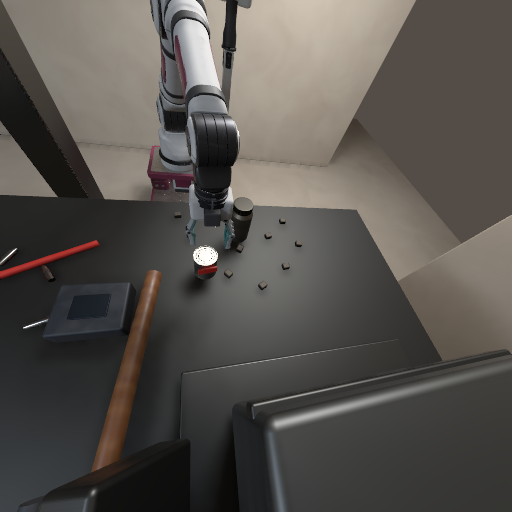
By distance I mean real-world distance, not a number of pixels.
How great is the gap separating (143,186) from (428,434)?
2.196m

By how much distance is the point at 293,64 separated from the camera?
5.756 feet

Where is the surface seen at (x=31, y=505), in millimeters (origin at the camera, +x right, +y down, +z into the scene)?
(-267, 297, 244)

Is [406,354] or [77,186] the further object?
[77,186]

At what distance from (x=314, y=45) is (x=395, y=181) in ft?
6.624

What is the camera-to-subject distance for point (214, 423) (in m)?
0.450

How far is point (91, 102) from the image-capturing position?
175.7cm

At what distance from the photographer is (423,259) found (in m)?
2.089

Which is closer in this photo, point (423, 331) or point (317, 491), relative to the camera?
point (317, 491)

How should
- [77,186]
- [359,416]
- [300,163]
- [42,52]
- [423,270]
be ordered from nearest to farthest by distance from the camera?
[359,416]
[77,186]
[423,270]
[42,52]
[300,163]

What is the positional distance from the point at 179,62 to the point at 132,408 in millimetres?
676

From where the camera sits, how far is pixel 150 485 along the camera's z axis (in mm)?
305

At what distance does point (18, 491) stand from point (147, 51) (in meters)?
2.337

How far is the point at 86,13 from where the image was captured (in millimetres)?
1363

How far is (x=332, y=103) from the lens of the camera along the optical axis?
6.758 feet

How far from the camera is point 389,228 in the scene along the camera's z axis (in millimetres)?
2257

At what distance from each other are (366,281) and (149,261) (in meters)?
0.788

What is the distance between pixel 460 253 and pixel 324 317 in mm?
942

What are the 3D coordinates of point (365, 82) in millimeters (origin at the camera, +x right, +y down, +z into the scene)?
(1043, -1652, 1951)

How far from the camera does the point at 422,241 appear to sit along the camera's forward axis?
2.249m

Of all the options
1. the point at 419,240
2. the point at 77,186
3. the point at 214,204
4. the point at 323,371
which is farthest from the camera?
the point at 419,240

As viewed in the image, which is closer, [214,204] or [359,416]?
[359,416]

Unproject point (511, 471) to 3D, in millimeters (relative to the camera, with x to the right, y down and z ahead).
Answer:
(291, 246, 234)
